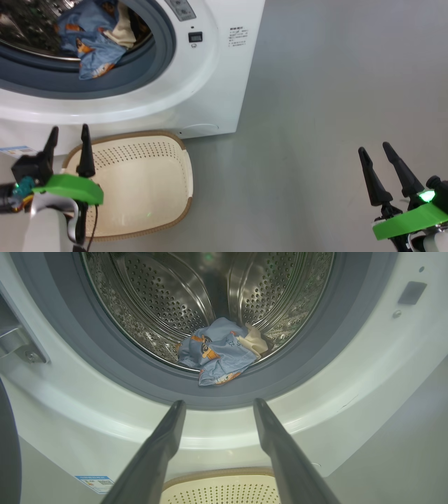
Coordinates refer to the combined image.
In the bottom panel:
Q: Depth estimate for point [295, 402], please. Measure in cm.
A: Somewhere near 25.0 cm.
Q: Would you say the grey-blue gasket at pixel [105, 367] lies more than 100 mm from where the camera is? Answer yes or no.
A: Yes.
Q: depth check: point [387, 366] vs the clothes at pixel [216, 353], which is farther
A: The clothes at pixel [216, 353] lies farther out.
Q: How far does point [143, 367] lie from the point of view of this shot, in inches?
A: That's 9.0 in.
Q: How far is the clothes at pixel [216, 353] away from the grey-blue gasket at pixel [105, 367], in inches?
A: Best guess: 6.2 in.
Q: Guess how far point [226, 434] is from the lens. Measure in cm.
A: Roughly 28.6 cm from the viewpoint.
